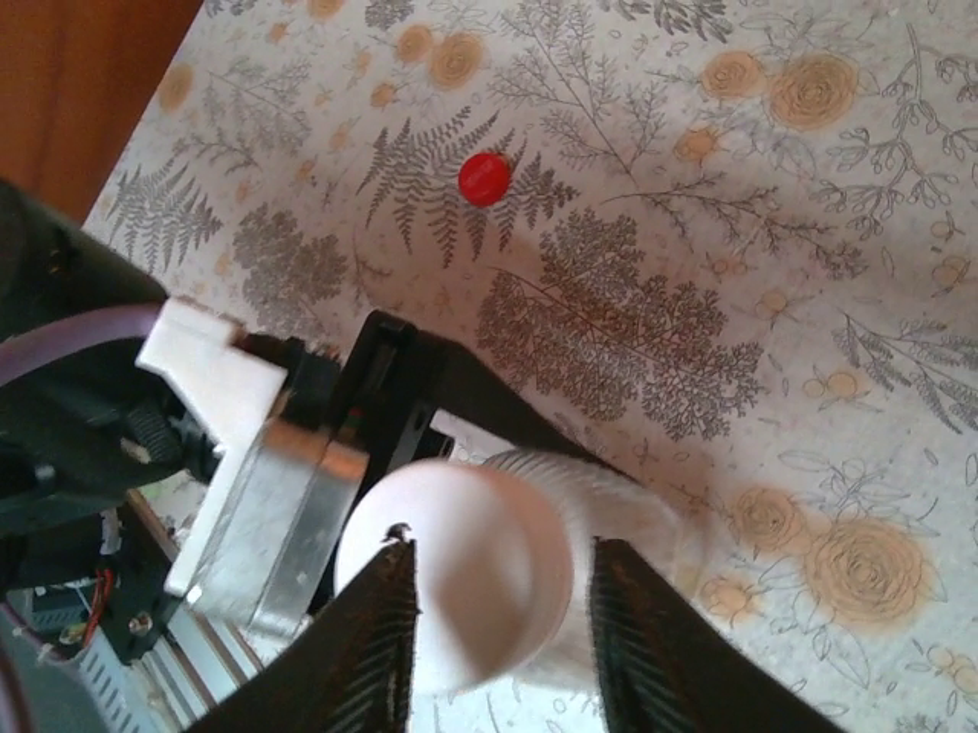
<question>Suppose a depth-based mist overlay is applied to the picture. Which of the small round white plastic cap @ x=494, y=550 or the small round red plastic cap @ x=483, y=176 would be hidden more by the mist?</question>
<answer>The small round red plastic cap</answer>
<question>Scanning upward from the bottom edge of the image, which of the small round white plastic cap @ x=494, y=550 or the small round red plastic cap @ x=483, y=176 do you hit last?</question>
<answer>The small round red plastic cap</answer>
